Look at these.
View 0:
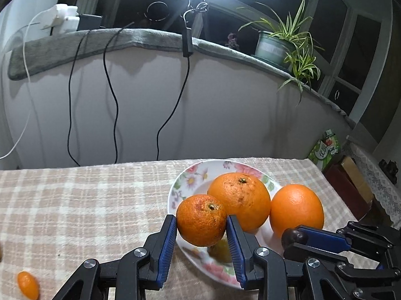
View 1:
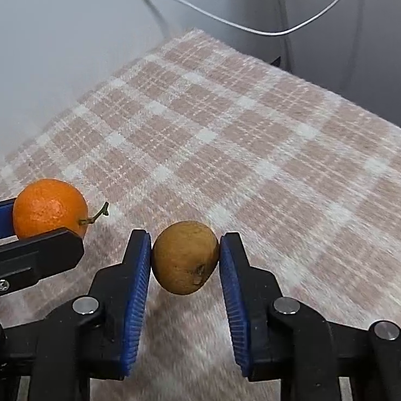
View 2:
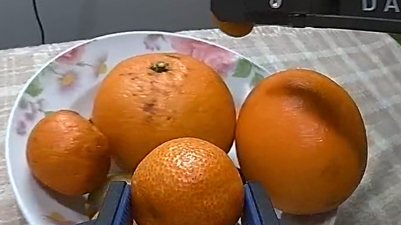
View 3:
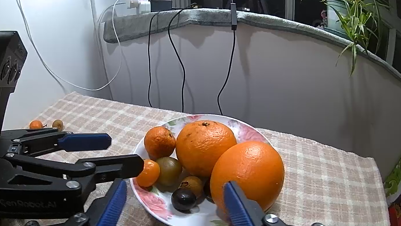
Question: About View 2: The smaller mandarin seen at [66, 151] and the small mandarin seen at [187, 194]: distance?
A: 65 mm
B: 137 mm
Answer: A

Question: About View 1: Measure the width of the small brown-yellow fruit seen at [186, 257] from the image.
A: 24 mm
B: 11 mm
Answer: A

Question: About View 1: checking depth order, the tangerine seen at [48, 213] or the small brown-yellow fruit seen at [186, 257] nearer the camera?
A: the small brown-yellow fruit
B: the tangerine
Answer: A

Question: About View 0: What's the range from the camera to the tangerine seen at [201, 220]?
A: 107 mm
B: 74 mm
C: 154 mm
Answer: A

